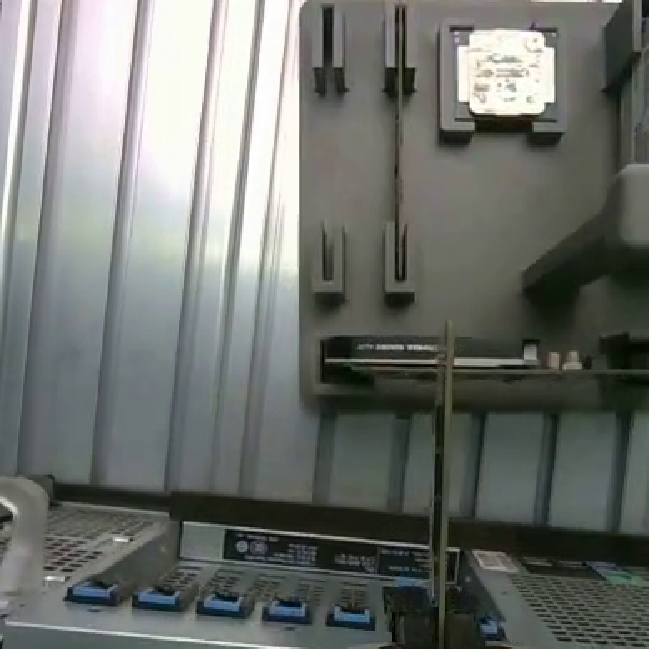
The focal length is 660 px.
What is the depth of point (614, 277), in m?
0.348
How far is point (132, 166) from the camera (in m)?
0.345
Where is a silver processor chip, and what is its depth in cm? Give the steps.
Pixel: (504, 65)
Endpoints: (459, 72), (554, 72)
Apparent size = 554 − 459 = 95 px
Physical size ≈ 4.9 cm
Depth = focal length × physical size / apparent size = 660 × 4.9 / 95 = 34.0 cm
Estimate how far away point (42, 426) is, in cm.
34.2
